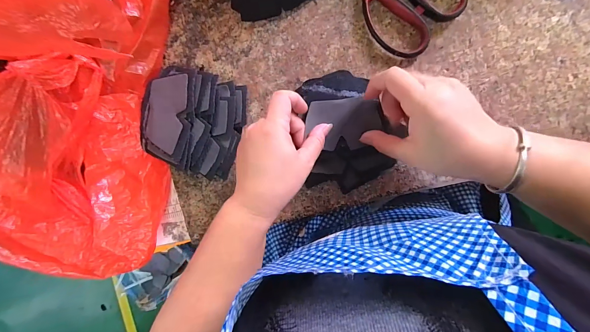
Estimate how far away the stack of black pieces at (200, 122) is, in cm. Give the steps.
Edge pixels: (141, 106), (240, 137)
Real size ~ 12.5 cm
Size in the image = sqrt((240 - 141)**2 + (137 - 106)**2) = 104 px
Focal length ~ 270 px
Distance from the camera = focal length * real size / size in the image = 270 * 12.5 / 104 = 32.5 cm
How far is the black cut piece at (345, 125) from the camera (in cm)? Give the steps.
Edge pixels: (304, 129), (382, 121)
Real size ~ 8.5 cm
Size in the image = sqrt((382 - 304)**2 + (129 - 121)**2) = 78 px
Distance from the camera = focal length * real size / size in the image = 270 * 8.5 / 78 = 29.4 cm
